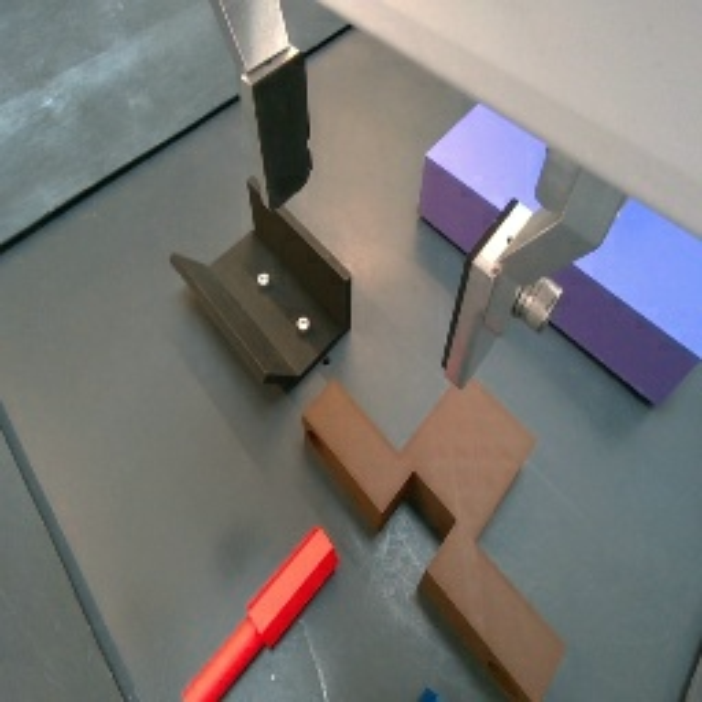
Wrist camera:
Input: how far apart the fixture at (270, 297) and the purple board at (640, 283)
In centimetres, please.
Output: approximately 28.1 centimetres
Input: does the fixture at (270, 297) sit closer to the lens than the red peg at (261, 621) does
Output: no
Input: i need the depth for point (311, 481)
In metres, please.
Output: approximately 0.297 metres
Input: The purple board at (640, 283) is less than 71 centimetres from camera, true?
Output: yes
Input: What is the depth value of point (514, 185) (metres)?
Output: approximately 0.351 metres
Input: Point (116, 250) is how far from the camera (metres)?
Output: approximately 0.390 metres
